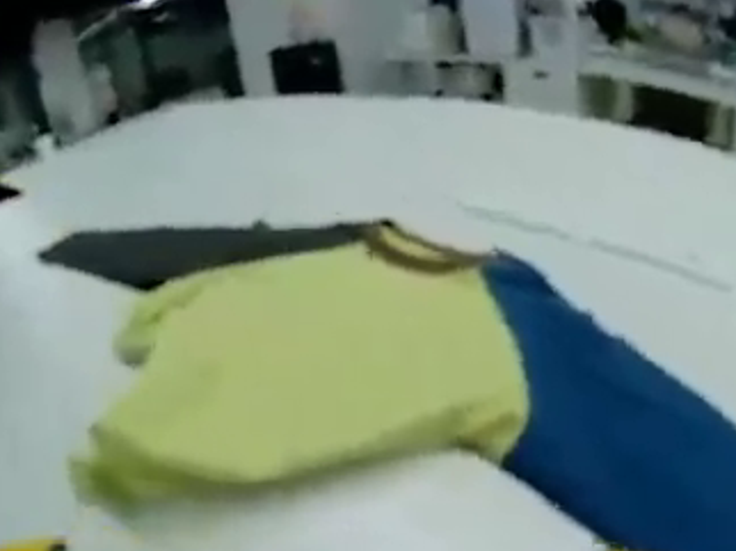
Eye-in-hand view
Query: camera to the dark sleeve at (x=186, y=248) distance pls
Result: 0.498 metres.
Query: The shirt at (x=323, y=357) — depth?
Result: 0.300 metres.
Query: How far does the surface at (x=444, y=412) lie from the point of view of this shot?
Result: 0.242 metres.
